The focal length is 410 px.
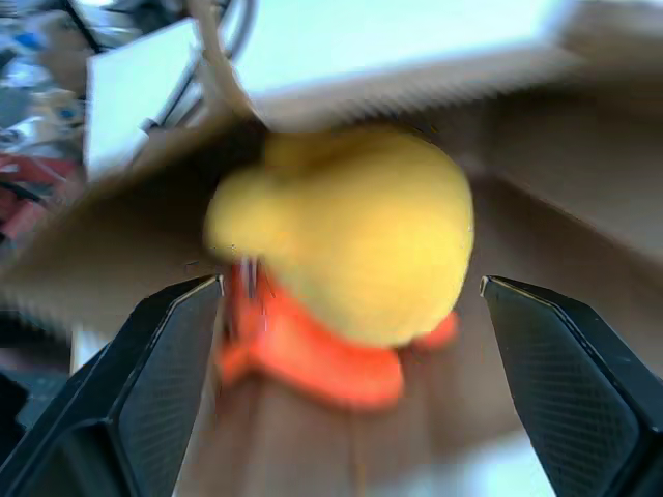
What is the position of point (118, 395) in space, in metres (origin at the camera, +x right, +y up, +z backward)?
(-0.029, -0.021, -0.057)

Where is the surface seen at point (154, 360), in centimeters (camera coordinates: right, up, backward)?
(-2.7, -1.8, -6.4)

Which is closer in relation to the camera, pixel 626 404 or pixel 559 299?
pixel 626 404

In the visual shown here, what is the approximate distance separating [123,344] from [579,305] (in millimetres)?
81

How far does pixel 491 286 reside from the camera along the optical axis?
0.102 meters

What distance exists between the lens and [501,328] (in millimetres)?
97

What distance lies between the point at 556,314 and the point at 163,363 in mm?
68

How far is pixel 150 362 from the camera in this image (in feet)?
0.205

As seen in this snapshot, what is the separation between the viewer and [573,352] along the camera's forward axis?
0.220 feet

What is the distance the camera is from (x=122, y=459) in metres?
0.056

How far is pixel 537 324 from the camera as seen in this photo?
79 millimetres

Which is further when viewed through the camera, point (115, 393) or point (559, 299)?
point (559, 299)

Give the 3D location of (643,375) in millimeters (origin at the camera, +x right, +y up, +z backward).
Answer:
(48, -19, -61)

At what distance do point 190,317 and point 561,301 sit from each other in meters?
0.071

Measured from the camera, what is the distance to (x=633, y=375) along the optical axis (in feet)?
0.198

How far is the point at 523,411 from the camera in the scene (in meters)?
0.085

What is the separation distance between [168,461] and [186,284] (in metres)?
0.037

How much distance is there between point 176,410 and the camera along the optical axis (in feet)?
0.233
